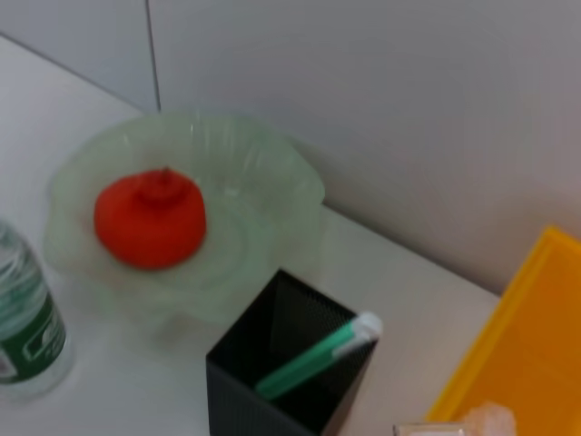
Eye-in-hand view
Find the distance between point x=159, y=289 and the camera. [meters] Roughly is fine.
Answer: 0.43 meters
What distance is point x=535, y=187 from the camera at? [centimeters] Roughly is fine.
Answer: 38 centimeters
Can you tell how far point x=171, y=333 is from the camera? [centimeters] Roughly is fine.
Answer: 41 centimeters
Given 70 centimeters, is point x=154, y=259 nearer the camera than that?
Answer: yes
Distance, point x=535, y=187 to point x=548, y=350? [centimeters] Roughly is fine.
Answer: 12 centimeters
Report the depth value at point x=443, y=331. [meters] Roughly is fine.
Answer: 0.43 meters
